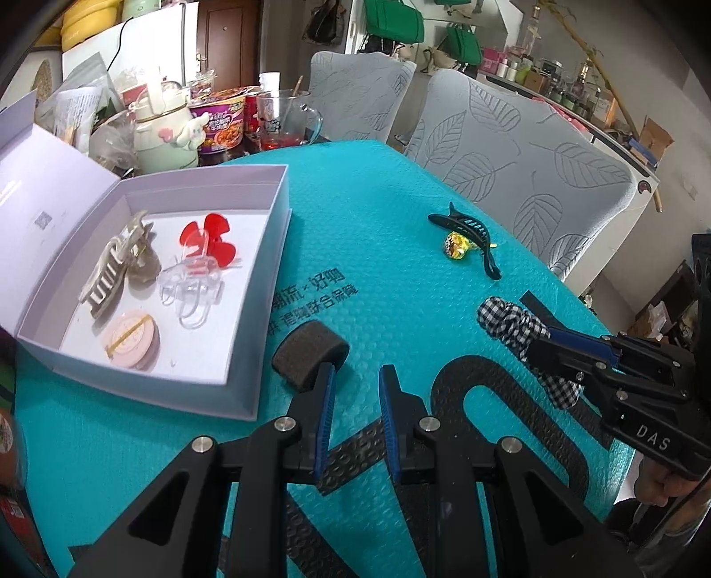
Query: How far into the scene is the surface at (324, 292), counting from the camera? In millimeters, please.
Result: I'd say 221 millimeters.
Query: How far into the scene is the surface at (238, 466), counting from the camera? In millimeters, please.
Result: I'd say 60 millimeters.
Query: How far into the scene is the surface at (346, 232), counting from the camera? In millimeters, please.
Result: I'd say 272 millimeters.
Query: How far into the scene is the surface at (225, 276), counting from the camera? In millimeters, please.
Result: I'd say 215 millimeters.
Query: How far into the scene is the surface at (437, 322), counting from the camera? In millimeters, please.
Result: I'd say 216 millimeters.
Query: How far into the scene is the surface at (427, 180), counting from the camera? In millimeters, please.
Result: I'd say 358 millimeters.
